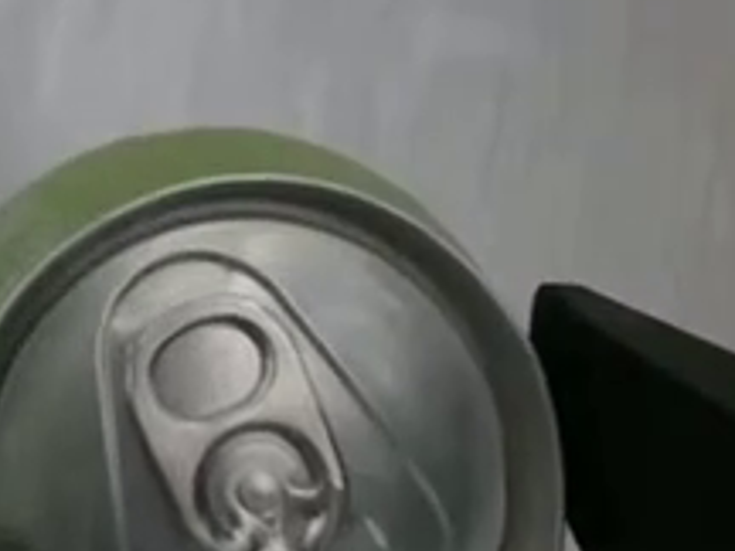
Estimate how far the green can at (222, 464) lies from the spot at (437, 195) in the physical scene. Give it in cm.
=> about 14.9 cm
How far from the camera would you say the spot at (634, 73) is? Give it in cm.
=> about 25.3 cm
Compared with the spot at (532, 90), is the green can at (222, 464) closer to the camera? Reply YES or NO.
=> YES
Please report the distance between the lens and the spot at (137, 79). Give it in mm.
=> about 214 mm
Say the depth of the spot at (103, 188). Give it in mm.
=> about 93 mm
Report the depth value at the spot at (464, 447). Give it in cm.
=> about 10.2 cm
